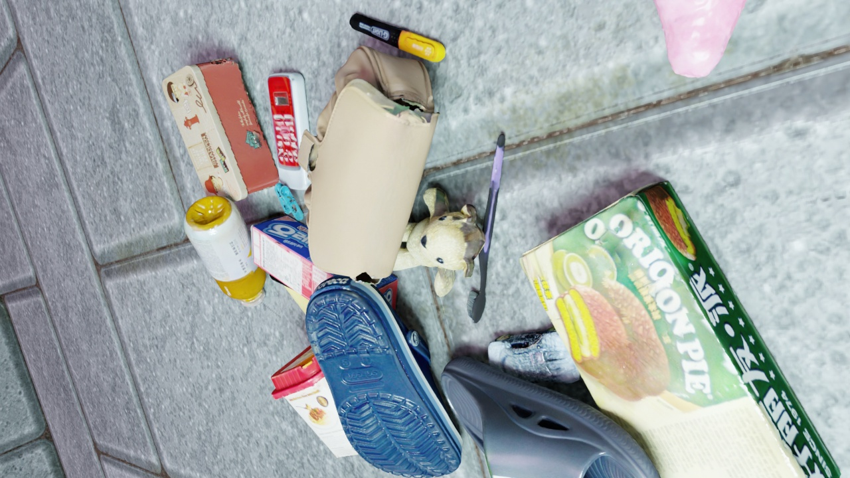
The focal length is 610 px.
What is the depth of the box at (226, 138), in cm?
77.0
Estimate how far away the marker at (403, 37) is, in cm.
57.4
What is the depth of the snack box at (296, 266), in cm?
71.6
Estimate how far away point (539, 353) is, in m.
0.536
